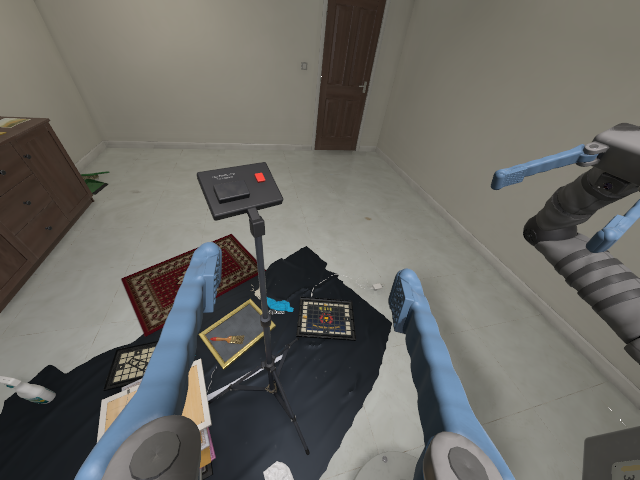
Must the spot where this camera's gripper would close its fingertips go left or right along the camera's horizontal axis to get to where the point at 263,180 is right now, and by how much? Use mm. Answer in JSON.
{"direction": "left", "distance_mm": 131}

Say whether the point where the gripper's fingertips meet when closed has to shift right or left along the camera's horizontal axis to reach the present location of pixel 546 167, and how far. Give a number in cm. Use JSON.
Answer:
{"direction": "right", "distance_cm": 34.2}

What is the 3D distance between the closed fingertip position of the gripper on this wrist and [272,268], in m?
1.908

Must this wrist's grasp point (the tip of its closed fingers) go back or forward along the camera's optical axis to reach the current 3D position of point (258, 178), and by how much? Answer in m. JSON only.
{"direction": "forward", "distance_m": 0.397}

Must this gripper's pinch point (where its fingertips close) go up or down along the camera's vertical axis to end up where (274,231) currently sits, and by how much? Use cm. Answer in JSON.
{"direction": "up", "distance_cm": 11.3}

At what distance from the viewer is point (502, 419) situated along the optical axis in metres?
1.364

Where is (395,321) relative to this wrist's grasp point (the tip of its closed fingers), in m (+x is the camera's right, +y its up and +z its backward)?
(0.055, -0.026, 0.027)

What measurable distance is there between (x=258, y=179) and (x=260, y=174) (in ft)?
0.054

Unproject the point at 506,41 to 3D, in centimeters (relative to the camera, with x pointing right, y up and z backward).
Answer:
(165.2, 175.8, -207.2)

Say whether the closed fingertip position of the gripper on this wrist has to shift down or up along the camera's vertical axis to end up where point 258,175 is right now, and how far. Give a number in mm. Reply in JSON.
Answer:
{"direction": "up", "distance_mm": 184}

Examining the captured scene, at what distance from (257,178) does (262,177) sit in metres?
0.013

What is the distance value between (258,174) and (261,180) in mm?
18

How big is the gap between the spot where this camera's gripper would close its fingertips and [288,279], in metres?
1.827

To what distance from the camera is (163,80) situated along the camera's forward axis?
305.4cm

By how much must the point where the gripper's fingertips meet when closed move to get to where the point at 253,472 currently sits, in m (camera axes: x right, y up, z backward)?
(-0.303, -1.060, -0.918)

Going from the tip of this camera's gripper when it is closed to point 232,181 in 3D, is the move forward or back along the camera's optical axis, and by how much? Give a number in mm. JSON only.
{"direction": "forward", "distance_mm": 378}

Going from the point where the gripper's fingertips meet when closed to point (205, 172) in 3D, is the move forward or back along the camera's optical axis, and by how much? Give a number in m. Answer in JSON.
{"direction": "forward", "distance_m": 0.362}

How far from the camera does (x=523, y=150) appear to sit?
2011 millimetres

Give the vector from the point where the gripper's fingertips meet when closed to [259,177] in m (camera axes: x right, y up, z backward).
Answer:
(-0.141, 0.179, -0.399)

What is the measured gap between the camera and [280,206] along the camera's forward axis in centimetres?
274.5
